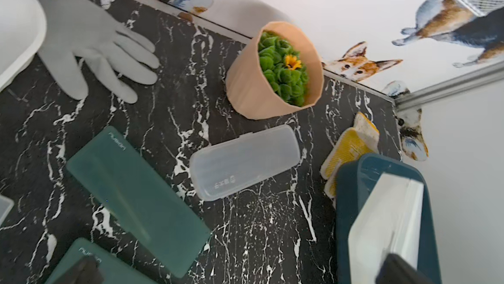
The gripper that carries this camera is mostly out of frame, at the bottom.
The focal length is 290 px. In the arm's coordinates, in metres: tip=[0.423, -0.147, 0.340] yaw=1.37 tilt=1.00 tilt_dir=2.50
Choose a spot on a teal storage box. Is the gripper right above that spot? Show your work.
Teal storage box: at (114, 174)
Spot straight below the gripper: (93, 245)
Gap right in the image: about 0.010 m
Gap up in the image: about 0.075 m
Image right, in the arm's axes = (cos(yaw), sin(yaw)) = (cos(1.37), sin(1.37)) = (0.199, 0.980)
Image up, in the arm's axes = (-sin(yaw), cos(yaw)) = (-0.980, 0.199)
Move = gap right * image right + gap up * image up = 0.010 * (0.199, 0.980) + 0.075 * (-0.980, 0.199) = (-0.072, 0.025) m
New position = tip + move = (0.423, -0.147) + (-0.072, 0.025) = (0.351, -0.122) m
Length of the move = sqrt((-0.072)^2 + 0.025^2) = 0.076 m
Lined up (within 0.02 m)? 0.076 >= 0.02, so no
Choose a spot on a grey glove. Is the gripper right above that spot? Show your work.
Grey glove: at (85, 34)
Spot straight below the gripper: (93, 245)
Gap right in the image: about -0.053 m
Gap up in the image: about 0.238 m
Image right, in the arm's axes = (cos(yaw), sin(yaw)) = (cos(1.37), sin(1.37)) = (0.199, 0.980)
Image up, in the arm's axes = (-sin(yaw), cos(yaw)) = (-0.980, 0.199)
Move = gap right * image right + gap up * image up = -0.053 * (0.199, 0.980) + 0.238 * (-0.980, 0.199) = (-0.244, -0.005) m
New position = tip + move = (0.423, -0.147) + (-0.244, -0.005) = (0.179, -0.152) m
Length of the move = sqrt((-0.244)^2 + (-0.005)^2) = 0.244 m
Lined up (within 0.02 m)? 0.244 >= 0.02, so no
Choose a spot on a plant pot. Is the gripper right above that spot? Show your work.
Plant pot: at (250, 94)
Spot straight below the gripper: (93, 245)
Gap right in the image: about 0.176 m
Gap up in the image: about 0.195 m
Image right, in the arm's axes = (cos(yaw), sin(yaw)) = (cos(1.37), sin(1.37)) = (0.199, 0.980)
Image up, in the arm's axes = (-sin(yaw), cos(yaw)) = (-0.980, 0.199)
Move = gap right * image right + gap up * image up = 0.176 * (0.199, 0.980) + 0.195 * (-0.980, 0.199) = (-0.156, 0.211) m
New position = tip + move = (0.423, -0.147) + (-0.156, 0.211) = (0.267, 0.064) m
Length of the move = sqrt((-0.156)^2 + 0.211^2) = 0.262 m
Lined up (within 0.02 m)? 0.262 >= 0.02, so no
